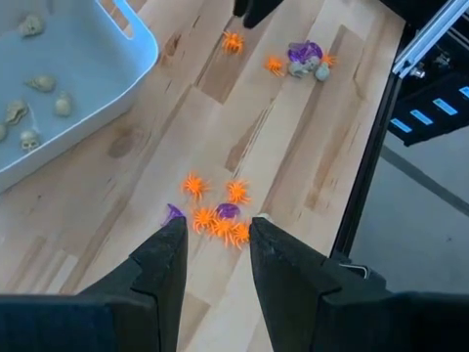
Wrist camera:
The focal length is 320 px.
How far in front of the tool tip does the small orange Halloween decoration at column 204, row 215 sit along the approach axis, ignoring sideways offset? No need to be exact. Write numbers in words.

Seven inches

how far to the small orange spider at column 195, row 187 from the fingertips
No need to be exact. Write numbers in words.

Eight inches

